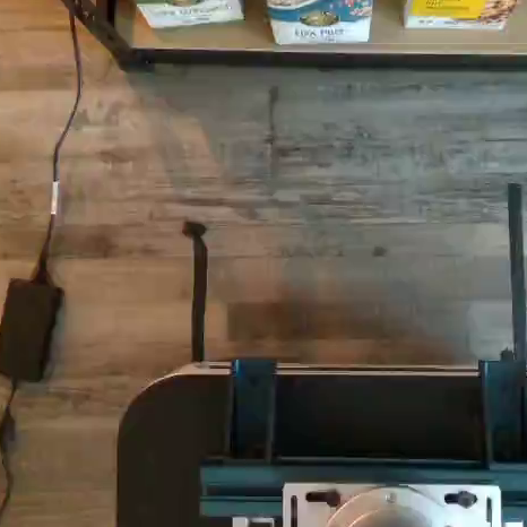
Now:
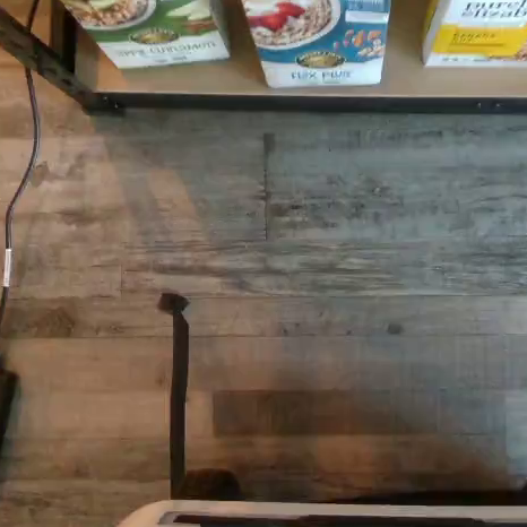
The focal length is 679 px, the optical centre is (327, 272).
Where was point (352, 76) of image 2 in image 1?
[344, 33]
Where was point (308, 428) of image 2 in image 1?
[307, 332]
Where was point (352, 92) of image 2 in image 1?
[344, 49]
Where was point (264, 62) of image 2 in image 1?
[273, 21]
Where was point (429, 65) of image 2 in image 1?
[408, 26]
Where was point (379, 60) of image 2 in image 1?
[367, 20]
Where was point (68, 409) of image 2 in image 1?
[106, 318]
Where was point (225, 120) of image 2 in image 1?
[237, 75]
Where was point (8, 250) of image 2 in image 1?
[55, 183]
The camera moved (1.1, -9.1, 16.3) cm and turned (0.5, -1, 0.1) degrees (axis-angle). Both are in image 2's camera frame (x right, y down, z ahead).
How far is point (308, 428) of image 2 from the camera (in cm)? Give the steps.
Same point in image 1: (307, 332)
Lens distortion: small
Corrected for the turn = (307, 332) rotated by (-0.5, 1, -0.1) degrees = (319, 338)
Disparity in y = 338 - 428 = -90 px
Pixels from centre = 338 - 272 = 66 px
Depth = (focal length * move down - pixels from centre * move ahead) / disparity = (679 * (-9.1) - 66 * 16.3) / (-90) = (-6178.9 - 1075.8) / (-90) = -7254.7 / (-90) = 80.6 cm
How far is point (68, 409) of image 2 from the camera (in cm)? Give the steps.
Same point in image 1: (106, 318)
Lens distortion: small
Corrected for the turn = (106, 318) rotated by (-0.5, 1, -0.1) degrees = (119, 324)
Disparity in y = 324 - 409 = -85 px
Pixels from centre = 324 - 272 = 52 px
Depth = (focal length * move down - pixels from centre * move ahead) / disparity = (679 * (-9.1) - 52 * 16.3) / (-85) = (-6178.9 - 847.6) / (-85) = -7026.5 / (-85) = 82.7 cm
